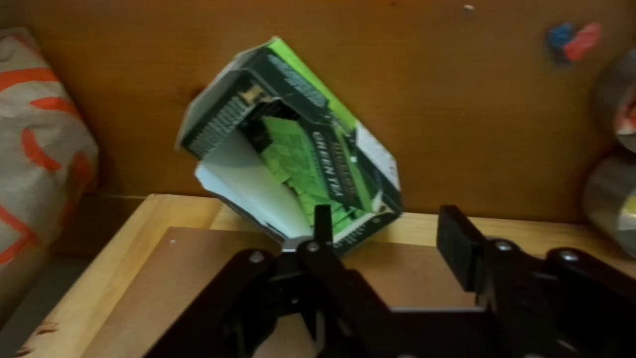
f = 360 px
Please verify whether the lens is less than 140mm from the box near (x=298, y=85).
No.
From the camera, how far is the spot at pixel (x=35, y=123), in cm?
24.2
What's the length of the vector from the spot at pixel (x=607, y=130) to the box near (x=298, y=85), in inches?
8.7
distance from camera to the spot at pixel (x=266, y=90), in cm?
21.2
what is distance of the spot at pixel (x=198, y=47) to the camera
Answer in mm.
276
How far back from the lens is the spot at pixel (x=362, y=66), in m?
0.269
